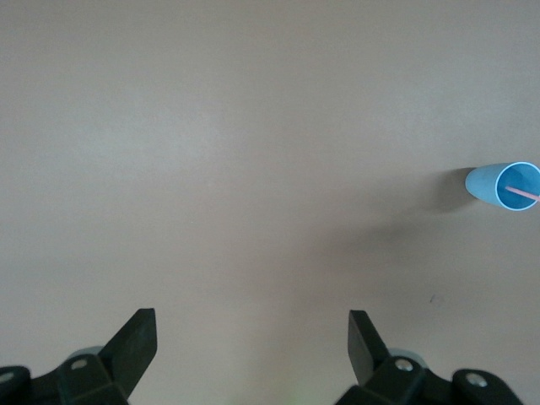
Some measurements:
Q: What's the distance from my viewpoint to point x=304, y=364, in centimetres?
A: That's 67.1 cm.
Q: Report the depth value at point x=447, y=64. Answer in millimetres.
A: Looks like 583 mm.
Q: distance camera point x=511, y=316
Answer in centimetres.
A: About 65.7 cm.
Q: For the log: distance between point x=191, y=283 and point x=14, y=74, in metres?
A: That's roughly 0.497 m.
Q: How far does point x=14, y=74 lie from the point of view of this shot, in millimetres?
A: It's roughly 583 mm from the lens.
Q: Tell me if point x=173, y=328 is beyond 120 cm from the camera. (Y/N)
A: N
